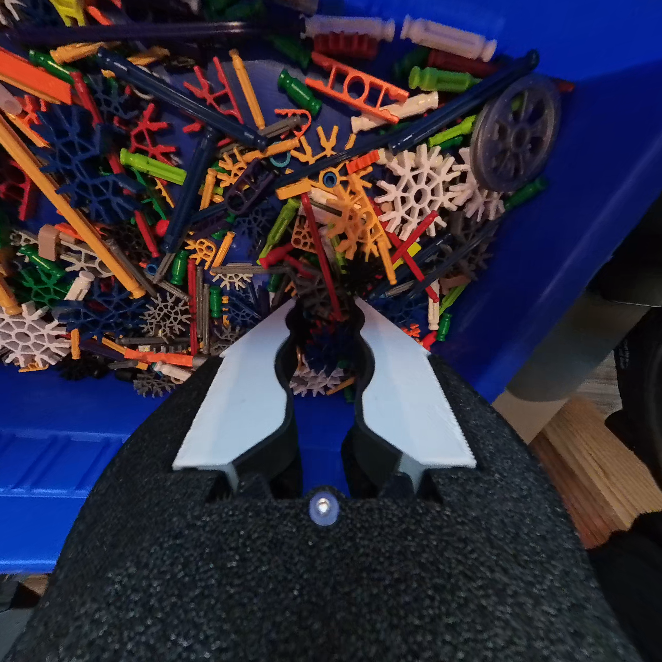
<question>At what distance from the camera does the thin red rod at (320, 258) appear?</question>
<answer>13.1 cm.</answer>
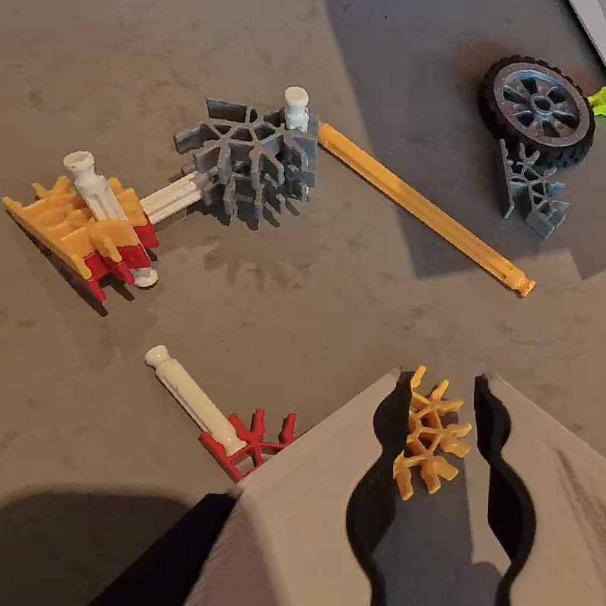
<question>At what distance from the camera does the yellow snowflake connector at (431, 438) appear?</question>
<answer>15.9 cm.</answer>
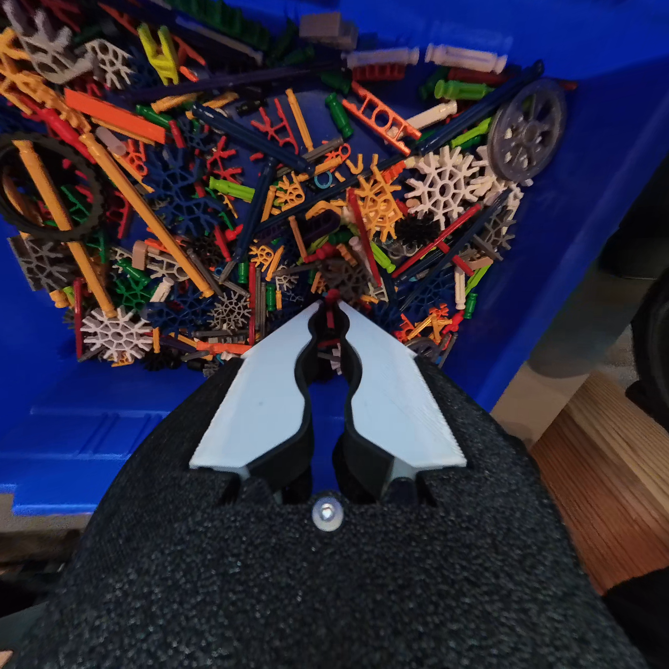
<question>At what distance from the camera does the blue plastic bin at (91, 416) appear?</question>
<answer>16.2 cm.</answer>
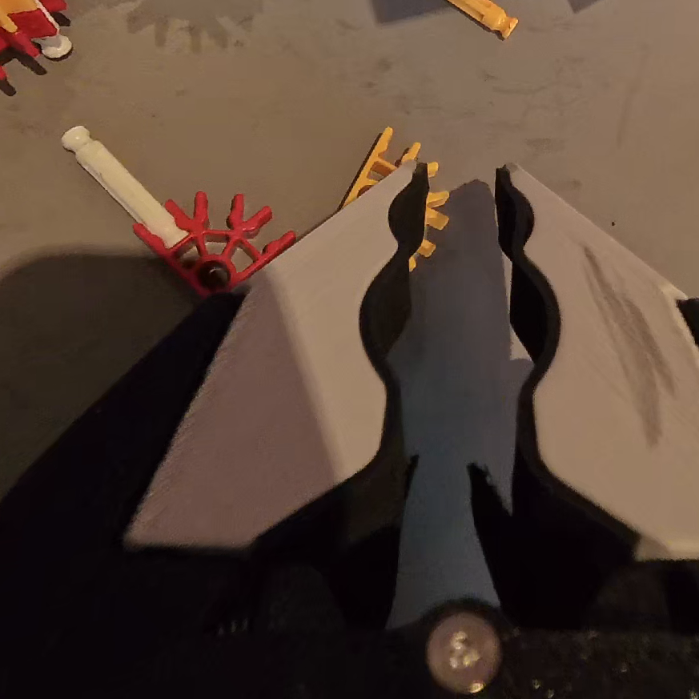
<question>At what distance from the camera does the surface at (395, 138) appear?</question>
<answer>15.7 cm.</answer>
